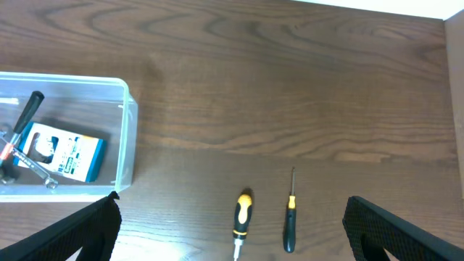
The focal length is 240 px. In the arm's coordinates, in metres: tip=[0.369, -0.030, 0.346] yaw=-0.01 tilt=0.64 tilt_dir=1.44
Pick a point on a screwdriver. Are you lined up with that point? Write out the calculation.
Screwdriver: at (291, 217)
Spot straight below the gripper: (213, 186)
Error right in the image ~ 0.145 m
Error up in the image ~ -0.054 m
Image right, in the arm's axes = (cos(yaw), sin(yaw)) = (cos(-0.01), sin(-0.01)) = (1.000, -0.010)
Image up, in the arm's axes = (-sin(yaw), cos(yaw)) = (0.010, 1.000)
Move = error right * image right + error up * image up = 0.145 * (1.000, -0.010) + (-0.054) * (0.010, 1.000) = (0.144, -0.055) m
Target = tip + move = (0.369, -0.030) + (0.144, -0.055) = (0.513, -0.085) m
Length of the move = sqrt(0.144**2 + (-0.055)**2) = 0.154 m
Lined up (within 0.02 m)? 0.154 >= 0.02, so no
